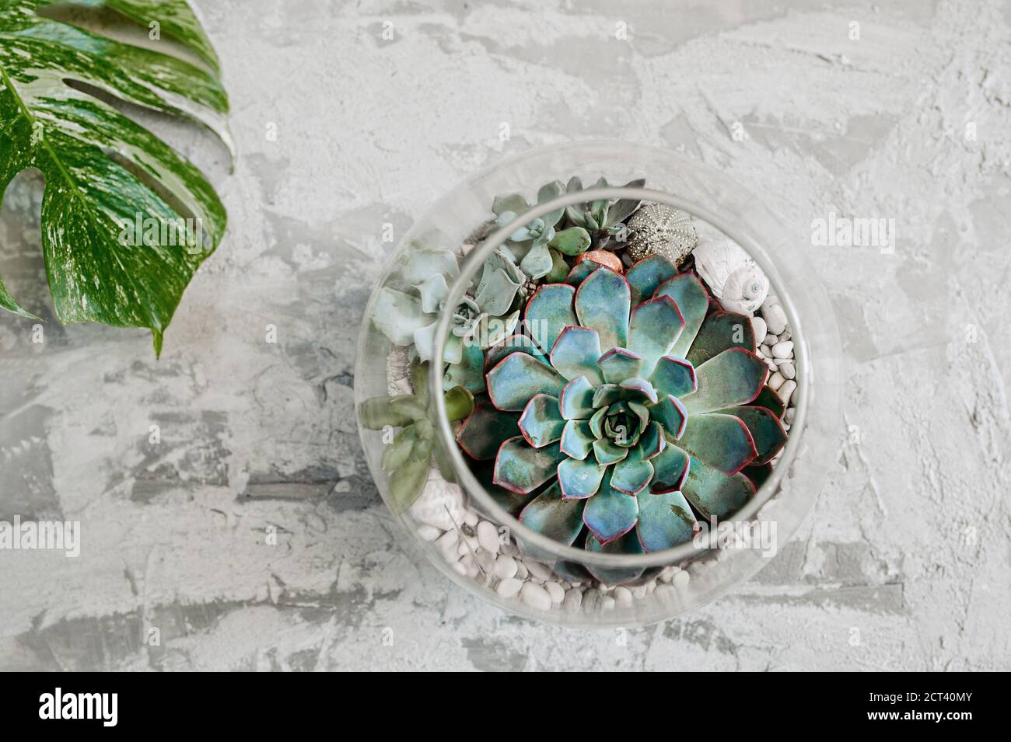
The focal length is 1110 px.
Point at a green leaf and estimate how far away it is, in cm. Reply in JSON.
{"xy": [390, 411], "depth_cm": 47.5}
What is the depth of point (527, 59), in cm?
59.7
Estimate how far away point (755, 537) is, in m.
0.475
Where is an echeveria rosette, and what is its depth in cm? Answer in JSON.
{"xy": [624, 410], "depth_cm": 43.7}
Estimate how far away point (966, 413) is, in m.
0.597
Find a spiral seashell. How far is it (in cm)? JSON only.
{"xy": [731, 275], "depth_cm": 47.1}
